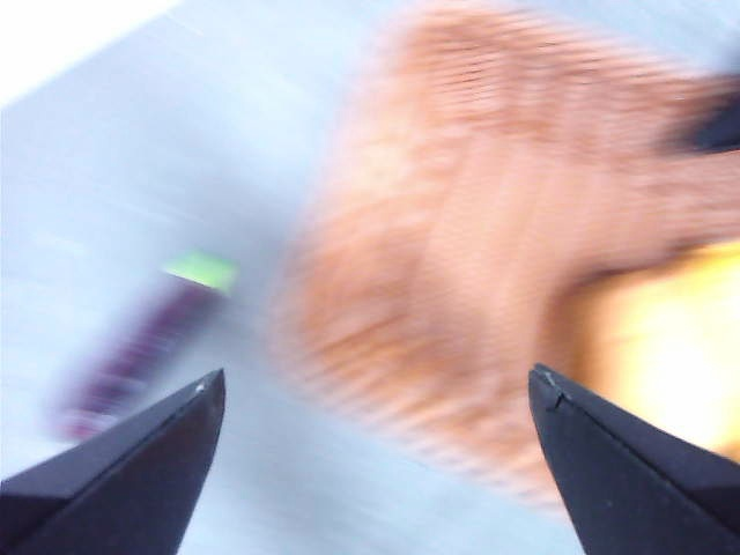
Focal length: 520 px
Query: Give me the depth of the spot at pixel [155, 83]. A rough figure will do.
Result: The camera is 53 centimetres from the spot at pixel [155, 83].
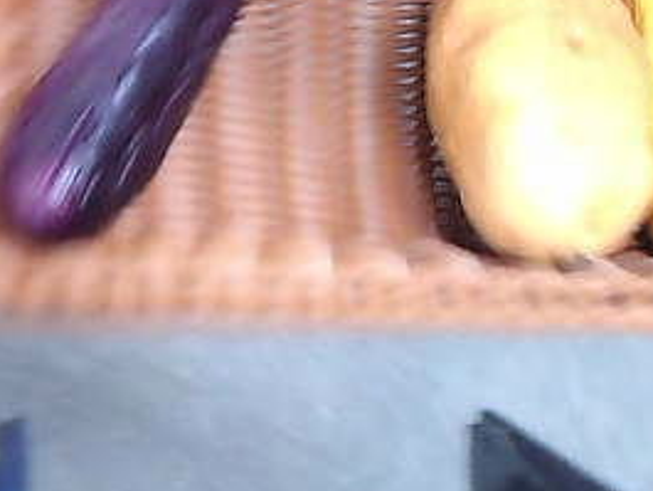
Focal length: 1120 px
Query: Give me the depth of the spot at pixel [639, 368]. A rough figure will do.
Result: The camera is 46 centimetres from the spot at pixel [639, 368].
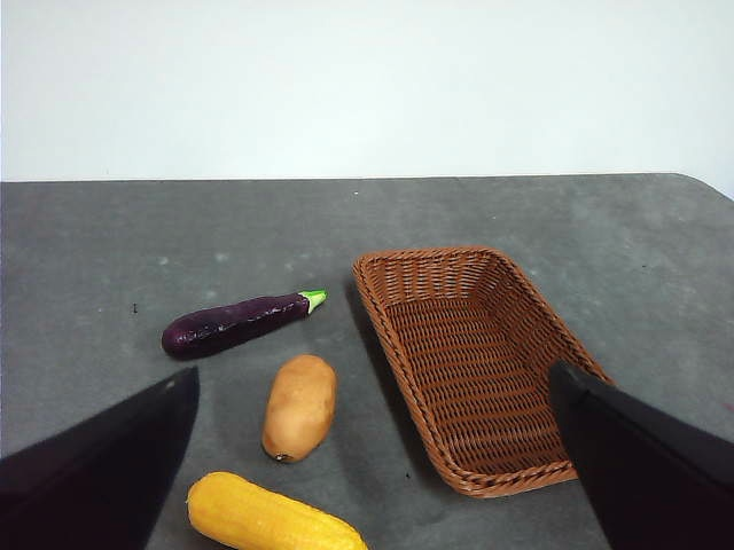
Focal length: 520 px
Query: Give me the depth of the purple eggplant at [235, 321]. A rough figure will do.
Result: The camera is 51 centimetres from the purple eggplant at [235, 321].
